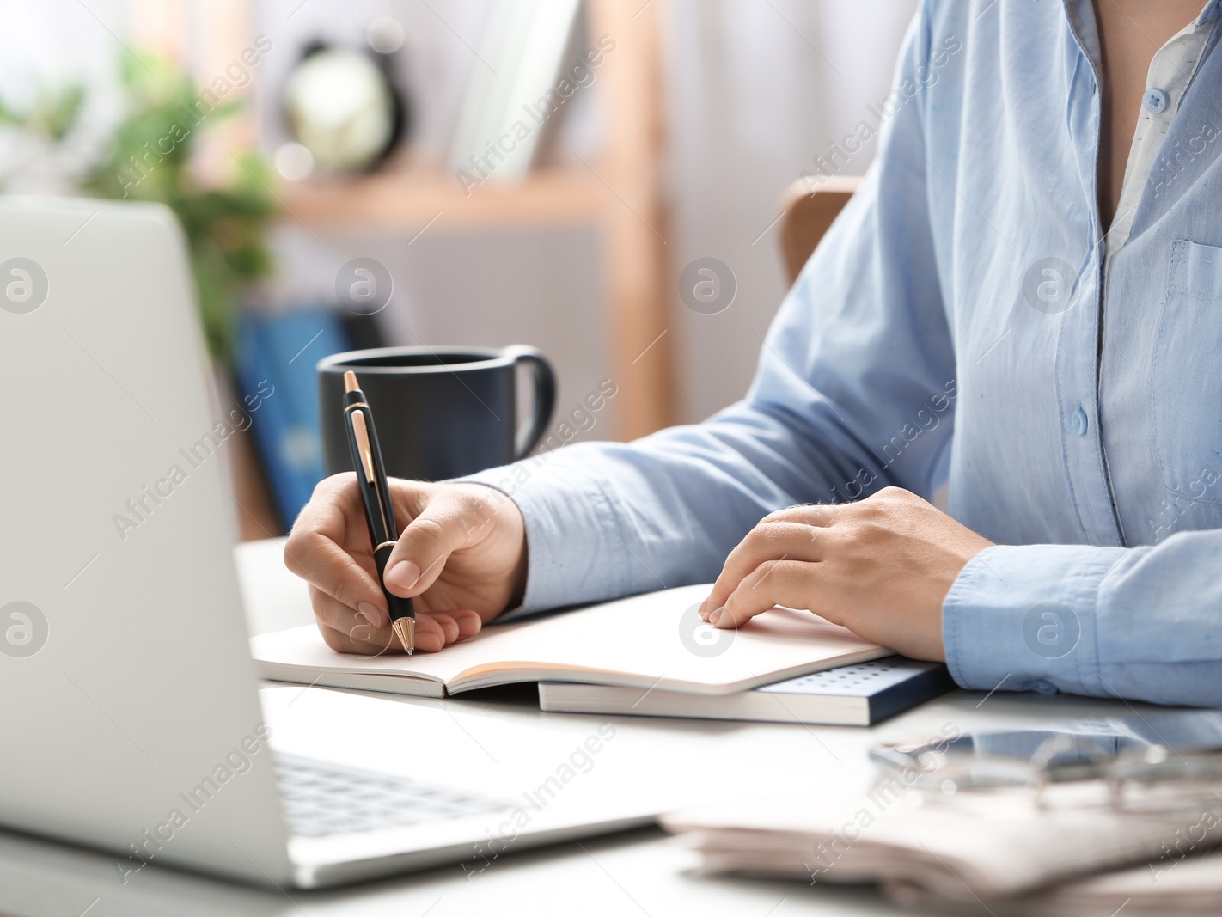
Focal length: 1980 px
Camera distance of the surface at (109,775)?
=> 64.3 centimetres
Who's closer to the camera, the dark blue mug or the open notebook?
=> the open notebook
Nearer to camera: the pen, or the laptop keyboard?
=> the laptop keyboard
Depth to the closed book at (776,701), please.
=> 76.0 centimetres
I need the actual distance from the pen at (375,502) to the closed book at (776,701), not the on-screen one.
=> 22.4 centimetres
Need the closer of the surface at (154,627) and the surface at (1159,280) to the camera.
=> the surface at (154,627)
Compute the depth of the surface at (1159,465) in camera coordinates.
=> 88.8 centimetres
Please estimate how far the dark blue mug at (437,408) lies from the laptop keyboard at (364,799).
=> 37.7 centimetres
